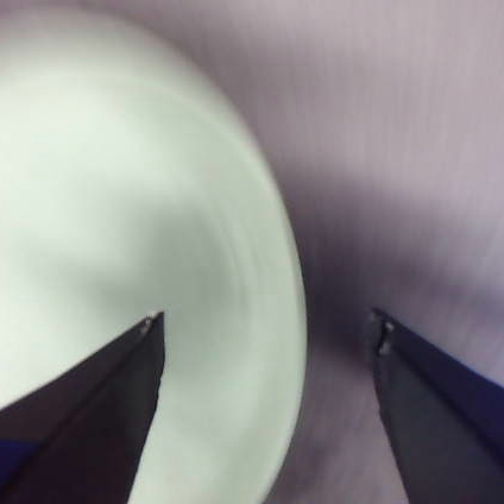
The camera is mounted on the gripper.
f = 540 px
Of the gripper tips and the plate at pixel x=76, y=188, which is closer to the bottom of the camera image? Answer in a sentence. The gripper tips are closer to the bottom edge than the plate at pixel x=76, y=188.
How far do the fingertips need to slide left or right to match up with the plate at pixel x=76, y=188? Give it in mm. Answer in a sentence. Laterally, the plate lies away from the gripper tips by 75 mm to the left.
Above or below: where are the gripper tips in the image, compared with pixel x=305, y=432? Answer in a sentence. The gripper tips appear above pixel x=305, y=432 in the image.
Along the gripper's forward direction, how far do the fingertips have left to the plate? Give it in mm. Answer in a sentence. Ignoring sideways offset, the plate is ahead of the fingertips along the gripper's axis by 97 mm.
